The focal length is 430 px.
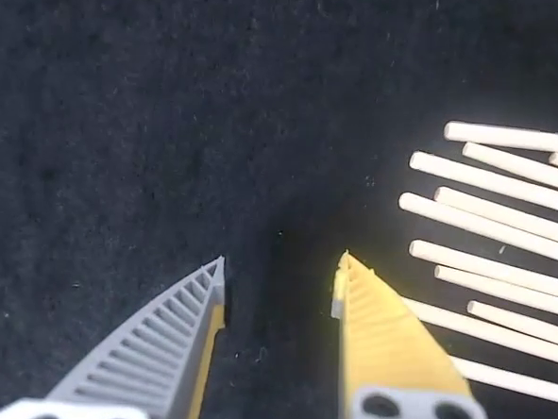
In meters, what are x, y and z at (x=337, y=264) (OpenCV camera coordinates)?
(0.020, 0.018, 0.144)

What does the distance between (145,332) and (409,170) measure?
9.6cm

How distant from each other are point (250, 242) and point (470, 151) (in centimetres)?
7.8

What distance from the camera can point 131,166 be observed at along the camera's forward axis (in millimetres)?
141

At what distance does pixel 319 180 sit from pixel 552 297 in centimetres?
8.7

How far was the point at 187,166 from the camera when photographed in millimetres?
142

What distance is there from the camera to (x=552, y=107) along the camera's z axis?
0.142 metres

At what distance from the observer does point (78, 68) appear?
5.50 inches

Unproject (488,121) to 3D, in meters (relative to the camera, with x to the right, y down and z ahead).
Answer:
(0.068, -0.029, 0.142)

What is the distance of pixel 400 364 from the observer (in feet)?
0.291

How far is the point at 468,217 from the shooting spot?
144 mm

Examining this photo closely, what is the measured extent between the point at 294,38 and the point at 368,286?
0.271 ft

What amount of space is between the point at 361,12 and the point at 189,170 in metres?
0.076

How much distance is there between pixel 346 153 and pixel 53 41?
103 millimetres

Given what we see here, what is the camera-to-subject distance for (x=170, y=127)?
0.141 metres

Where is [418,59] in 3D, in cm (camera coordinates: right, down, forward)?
(4.6, -4.9, 14.1)

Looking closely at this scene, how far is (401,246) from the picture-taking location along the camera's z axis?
14.5 cm

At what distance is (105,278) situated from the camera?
0.144m
